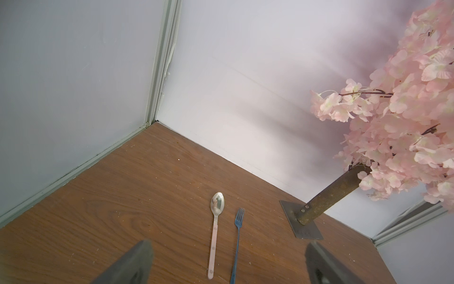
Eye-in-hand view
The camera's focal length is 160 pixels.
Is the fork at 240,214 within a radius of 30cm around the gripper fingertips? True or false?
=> false
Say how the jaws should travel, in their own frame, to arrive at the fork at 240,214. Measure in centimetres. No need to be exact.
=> Go 4cm to the right, 30cm down and 31cm forward.
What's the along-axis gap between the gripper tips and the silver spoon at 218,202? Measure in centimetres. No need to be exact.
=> 30cm from the fingertips.
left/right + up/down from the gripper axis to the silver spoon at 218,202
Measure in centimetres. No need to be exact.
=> It's 3cm to the left and 25cm down.
